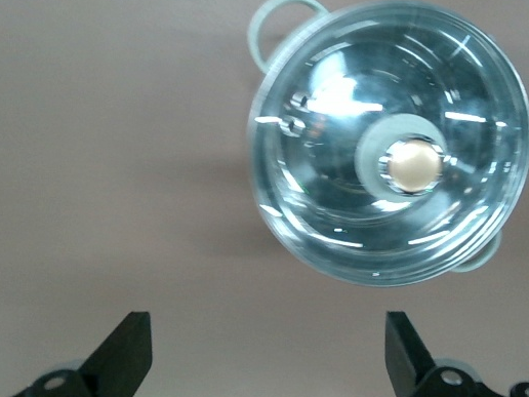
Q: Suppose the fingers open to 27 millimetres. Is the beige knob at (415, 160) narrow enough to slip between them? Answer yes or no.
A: No
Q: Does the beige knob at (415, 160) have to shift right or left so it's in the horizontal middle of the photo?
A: Left
